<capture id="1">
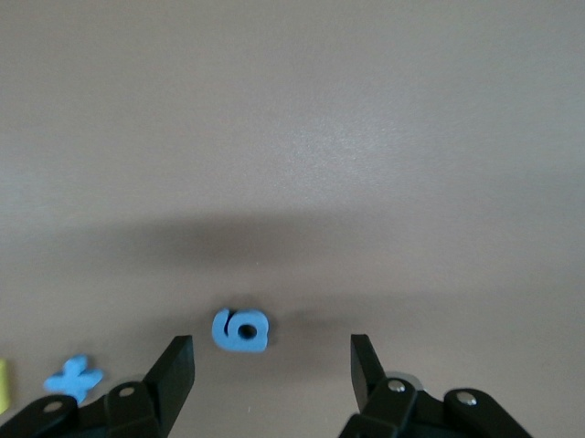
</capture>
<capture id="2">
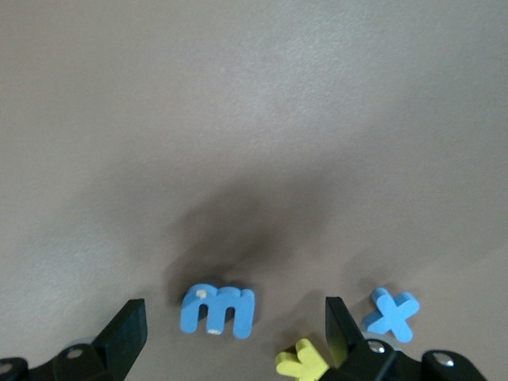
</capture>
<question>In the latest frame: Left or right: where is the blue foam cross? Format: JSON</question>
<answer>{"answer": "right"}</answer>
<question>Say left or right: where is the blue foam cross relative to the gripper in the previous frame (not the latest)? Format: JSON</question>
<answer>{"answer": "left"}</answer>
